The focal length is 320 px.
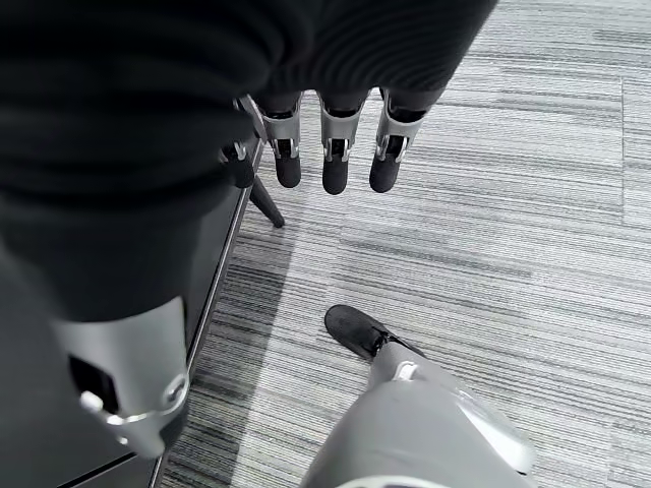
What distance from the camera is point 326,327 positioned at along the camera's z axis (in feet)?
1.85

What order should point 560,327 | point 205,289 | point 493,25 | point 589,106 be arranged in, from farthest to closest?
point 493,25, point 589,106, point 560,327, point 205,289

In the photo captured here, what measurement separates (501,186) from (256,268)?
463 millimetres

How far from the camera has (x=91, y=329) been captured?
0.06 m

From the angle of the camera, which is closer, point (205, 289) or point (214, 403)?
point (205, 289)

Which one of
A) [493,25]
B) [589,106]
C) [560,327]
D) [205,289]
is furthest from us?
[493,25]

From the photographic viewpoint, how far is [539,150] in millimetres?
561

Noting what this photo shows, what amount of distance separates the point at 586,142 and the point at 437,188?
25.3 centimetres

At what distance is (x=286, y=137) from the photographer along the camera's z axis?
15.6 cm

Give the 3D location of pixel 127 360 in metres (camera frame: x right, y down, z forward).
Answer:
(-0.039, 0.022, 0.069)

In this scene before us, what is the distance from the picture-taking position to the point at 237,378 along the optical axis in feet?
1.90

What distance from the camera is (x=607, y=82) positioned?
568 millimetres

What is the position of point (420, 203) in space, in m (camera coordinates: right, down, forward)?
(0.200, -0.101, 0.582)

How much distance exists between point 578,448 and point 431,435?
49.8cm

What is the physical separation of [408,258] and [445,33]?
0.52 m

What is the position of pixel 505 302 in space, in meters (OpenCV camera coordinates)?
(0.307, 0.068, 0.509)

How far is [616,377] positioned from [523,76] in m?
0.53

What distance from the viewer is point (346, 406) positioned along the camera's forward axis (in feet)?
1.73

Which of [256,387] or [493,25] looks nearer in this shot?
[256,387]

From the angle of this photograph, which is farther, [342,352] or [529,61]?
[529,61]

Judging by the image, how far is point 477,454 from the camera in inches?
4.97

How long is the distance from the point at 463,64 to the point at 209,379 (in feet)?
2.55

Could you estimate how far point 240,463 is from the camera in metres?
0.54
